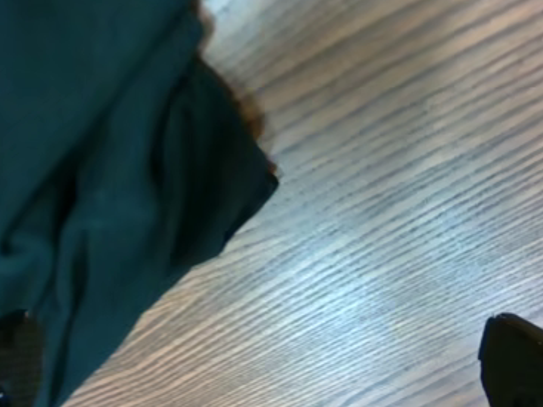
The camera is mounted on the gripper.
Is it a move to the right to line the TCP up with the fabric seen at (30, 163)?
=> no
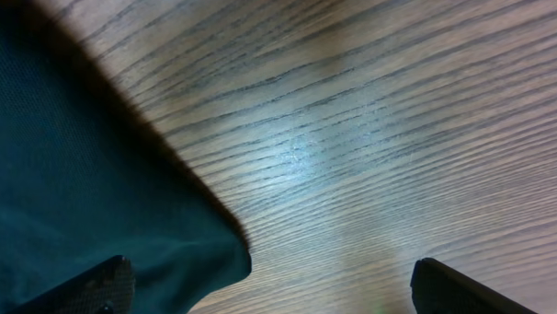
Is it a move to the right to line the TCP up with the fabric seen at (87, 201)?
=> no
